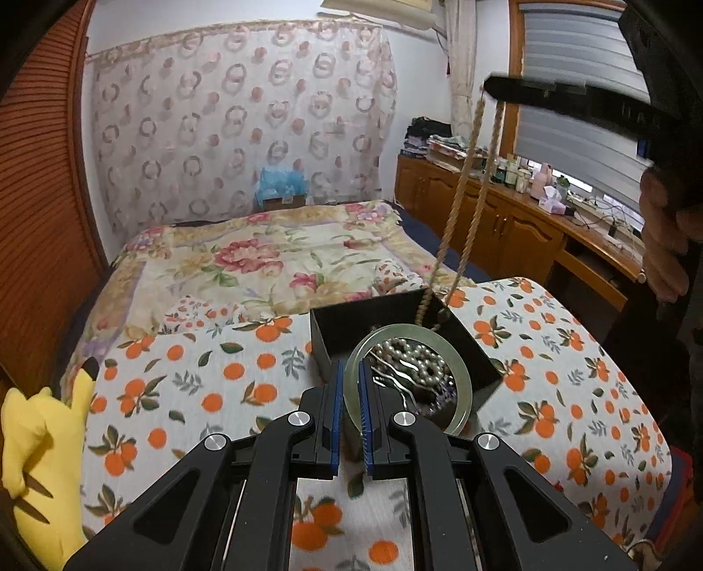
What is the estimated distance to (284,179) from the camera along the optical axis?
179.3 centimetres

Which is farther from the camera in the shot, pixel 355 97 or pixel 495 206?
pixel 355 97

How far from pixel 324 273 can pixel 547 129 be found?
1754 mm

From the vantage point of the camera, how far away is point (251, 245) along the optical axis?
1051 mm

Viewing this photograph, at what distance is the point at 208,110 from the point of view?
1.299 metres

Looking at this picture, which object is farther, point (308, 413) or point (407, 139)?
point (407, 139)

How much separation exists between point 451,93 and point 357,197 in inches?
48.77

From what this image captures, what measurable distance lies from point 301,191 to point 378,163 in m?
0.670

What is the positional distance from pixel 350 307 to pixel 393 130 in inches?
85.72

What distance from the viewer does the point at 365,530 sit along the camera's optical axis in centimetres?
14.1

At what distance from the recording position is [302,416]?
7.9 cm

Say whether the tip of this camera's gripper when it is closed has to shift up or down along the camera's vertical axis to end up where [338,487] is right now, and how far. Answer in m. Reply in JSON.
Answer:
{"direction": "down", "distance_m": 0.108}

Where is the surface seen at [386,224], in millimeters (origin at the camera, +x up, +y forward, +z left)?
(371, 1299, -175)

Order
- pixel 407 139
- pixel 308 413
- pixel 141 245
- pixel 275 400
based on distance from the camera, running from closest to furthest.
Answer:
pixel 308 413 → pixel 275 400 → pixel 141 245 → pixel 407 139

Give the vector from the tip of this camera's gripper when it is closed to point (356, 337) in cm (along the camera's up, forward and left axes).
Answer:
(-0.4, 14.2, -0.6)

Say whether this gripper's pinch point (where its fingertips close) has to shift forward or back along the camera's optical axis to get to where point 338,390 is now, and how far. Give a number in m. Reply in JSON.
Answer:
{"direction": "back", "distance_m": 0.034}

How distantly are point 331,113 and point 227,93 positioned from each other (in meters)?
0.778

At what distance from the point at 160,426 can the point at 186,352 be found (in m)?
0.090

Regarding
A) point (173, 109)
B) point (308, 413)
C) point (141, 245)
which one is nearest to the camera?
point (308, 413)

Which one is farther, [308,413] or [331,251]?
[331,251]

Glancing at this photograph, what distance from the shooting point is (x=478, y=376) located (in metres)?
0.215

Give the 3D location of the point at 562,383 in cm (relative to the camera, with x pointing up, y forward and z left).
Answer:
(-10.4, 24.5, -26.0)

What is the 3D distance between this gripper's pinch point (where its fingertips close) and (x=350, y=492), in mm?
116

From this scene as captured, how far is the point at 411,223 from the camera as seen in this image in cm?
132.4

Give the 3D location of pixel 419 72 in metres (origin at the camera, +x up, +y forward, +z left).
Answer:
(1.870, 1.589, -0.562)

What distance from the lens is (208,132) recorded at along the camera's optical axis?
1.398 meters

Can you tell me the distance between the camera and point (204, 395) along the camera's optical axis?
21.7 centimetres
